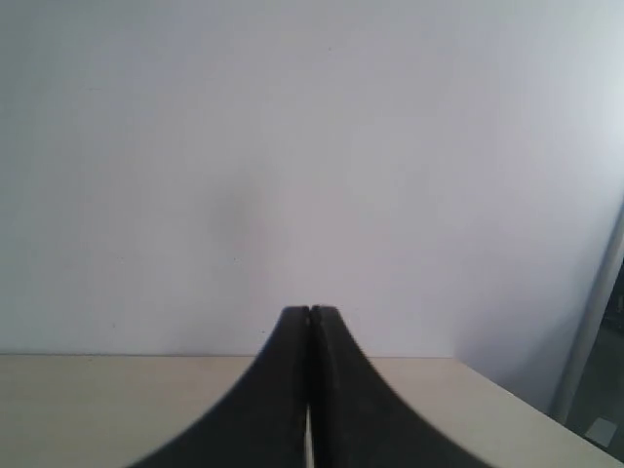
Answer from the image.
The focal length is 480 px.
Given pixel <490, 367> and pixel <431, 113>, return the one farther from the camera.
pixel <490, 367>
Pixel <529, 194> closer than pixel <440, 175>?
No.
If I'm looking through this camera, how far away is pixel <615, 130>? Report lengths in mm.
1143
